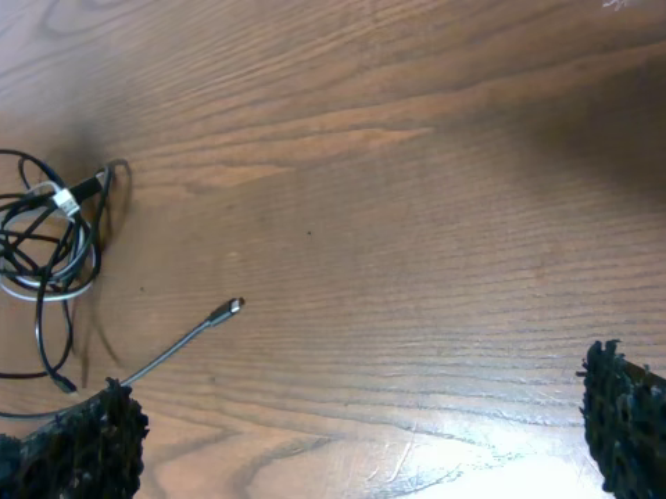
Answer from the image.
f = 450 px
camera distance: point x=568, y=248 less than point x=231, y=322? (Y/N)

Y

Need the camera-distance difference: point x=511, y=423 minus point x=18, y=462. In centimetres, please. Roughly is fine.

approximately 16 cm

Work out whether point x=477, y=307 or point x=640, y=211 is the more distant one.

point x=477, y=307

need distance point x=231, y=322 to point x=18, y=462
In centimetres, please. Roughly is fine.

approximately 27 cm

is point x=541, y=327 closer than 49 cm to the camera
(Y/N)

Y

